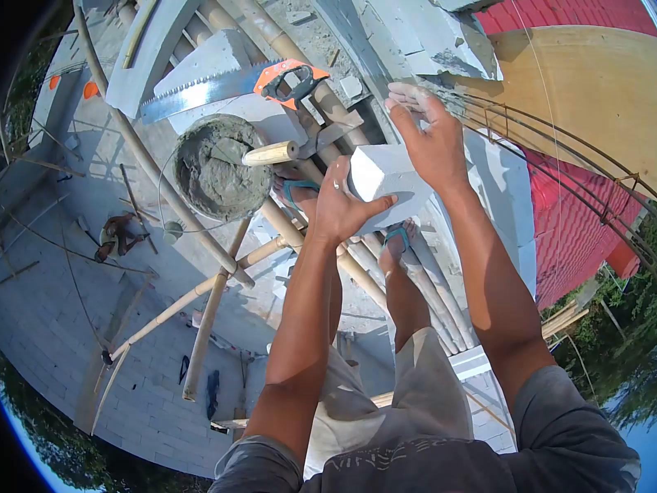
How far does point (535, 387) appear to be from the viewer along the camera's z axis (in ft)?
0.536

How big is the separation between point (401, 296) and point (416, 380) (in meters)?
0.264

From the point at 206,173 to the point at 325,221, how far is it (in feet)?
1.093

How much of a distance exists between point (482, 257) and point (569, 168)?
5.264 ft

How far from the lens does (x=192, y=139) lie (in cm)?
45.6

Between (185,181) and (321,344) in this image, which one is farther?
(185,181)

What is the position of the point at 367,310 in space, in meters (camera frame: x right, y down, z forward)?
(0.567, 0.936, 3.598)

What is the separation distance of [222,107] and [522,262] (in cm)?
98.8

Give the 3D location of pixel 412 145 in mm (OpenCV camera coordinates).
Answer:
(91, -114, 256)

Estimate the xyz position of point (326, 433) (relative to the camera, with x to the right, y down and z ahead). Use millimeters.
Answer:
(-14, 322, 352)

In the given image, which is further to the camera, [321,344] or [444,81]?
[444,81]

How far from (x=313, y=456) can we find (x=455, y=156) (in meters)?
0.527

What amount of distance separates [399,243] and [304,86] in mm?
636

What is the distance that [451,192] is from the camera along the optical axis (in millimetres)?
264

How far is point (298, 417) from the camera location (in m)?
0.277

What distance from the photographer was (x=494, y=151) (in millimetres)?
481

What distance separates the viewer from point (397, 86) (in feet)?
0.869

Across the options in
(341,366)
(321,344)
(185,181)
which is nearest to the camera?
(321,344)

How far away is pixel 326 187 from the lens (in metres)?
0.409

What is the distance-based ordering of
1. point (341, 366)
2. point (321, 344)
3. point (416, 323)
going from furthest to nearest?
point (416, 323), point (341, 366), point (321, 344)

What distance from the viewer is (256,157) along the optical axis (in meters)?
0.424

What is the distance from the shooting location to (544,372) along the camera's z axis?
0.172m
